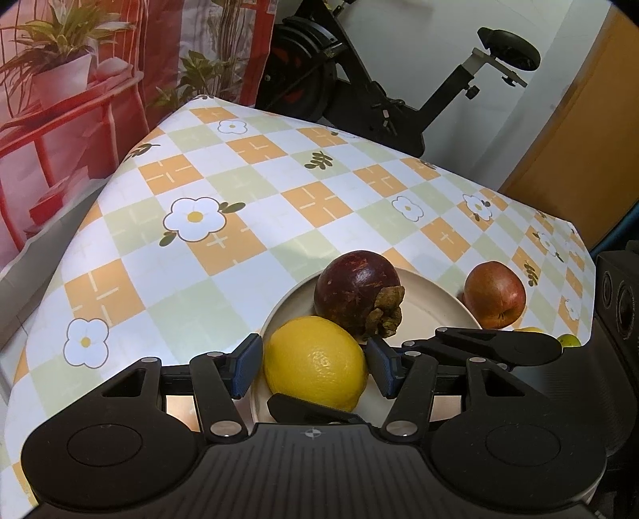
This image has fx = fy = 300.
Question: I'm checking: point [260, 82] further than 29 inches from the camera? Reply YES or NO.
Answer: YES

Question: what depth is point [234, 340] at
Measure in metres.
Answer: Approximately 0.195 metres

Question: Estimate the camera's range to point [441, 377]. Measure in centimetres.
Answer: Approximately 9.5 centimetres

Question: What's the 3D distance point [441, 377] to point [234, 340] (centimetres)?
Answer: Approximately 14.1 centimetres

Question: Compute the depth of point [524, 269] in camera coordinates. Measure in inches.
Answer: Approximately 13.7 inches

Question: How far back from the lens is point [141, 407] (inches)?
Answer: Approximately 2.4 inches

